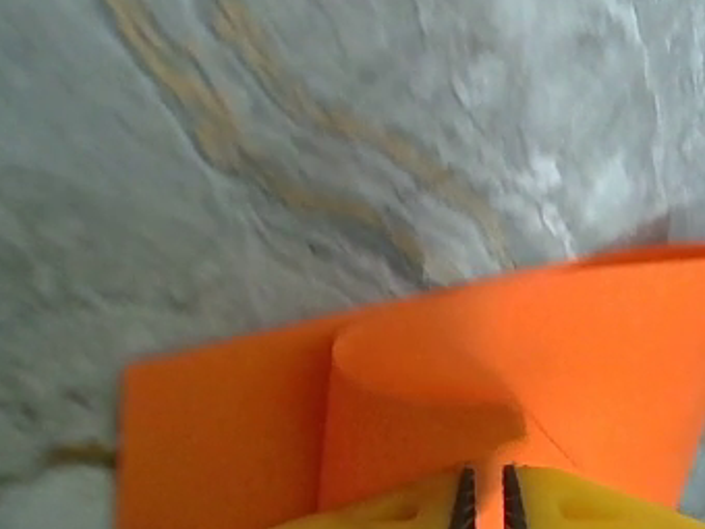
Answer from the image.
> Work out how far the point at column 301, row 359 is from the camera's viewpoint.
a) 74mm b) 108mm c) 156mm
a
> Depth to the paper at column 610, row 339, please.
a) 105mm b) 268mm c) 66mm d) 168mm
a
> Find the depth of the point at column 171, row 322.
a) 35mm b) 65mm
b
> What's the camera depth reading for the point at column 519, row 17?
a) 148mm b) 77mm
b
